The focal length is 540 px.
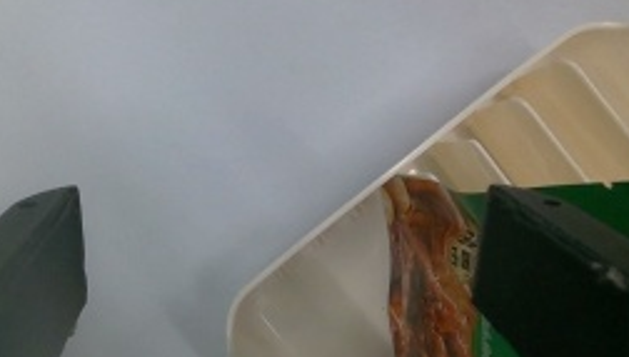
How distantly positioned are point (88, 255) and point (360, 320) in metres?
0.153

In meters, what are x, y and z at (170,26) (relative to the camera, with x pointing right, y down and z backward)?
(-0.078, -0.083, -0.288)

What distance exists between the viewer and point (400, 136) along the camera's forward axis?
299 mm

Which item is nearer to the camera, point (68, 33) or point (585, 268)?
point (585, 268)

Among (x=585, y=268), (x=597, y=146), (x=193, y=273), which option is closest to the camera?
(x=585, y=268)

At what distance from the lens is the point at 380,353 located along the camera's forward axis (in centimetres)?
29.8

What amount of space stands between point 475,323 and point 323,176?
122mm

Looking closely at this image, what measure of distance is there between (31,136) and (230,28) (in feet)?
0.413

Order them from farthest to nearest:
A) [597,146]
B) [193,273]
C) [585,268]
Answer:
[193,273]
[597,146]
[585,268]

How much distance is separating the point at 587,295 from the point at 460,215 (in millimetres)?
133

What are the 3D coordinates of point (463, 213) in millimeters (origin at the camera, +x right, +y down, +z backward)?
(53, 13, -208)

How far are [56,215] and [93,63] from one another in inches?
8.88

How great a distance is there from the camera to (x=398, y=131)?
11.78 inches

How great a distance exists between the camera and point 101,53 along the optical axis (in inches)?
11.21

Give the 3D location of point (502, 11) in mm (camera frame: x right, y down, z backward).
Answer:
(97, -88, -303)

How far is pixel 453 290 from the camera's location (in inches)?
8.42

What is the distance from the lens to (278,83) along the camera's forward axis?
0.293 m

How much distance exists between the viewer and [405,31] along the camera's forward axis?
0.981ft

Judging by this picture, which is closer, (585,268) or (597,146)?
(585,268)

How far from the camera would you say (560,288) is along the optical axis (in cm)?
8.3

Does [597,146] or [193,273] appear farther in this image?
[193,273]

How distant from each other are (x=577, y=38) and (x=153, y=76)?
0.203m

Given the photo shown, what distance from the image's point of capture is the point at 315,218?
0.296m
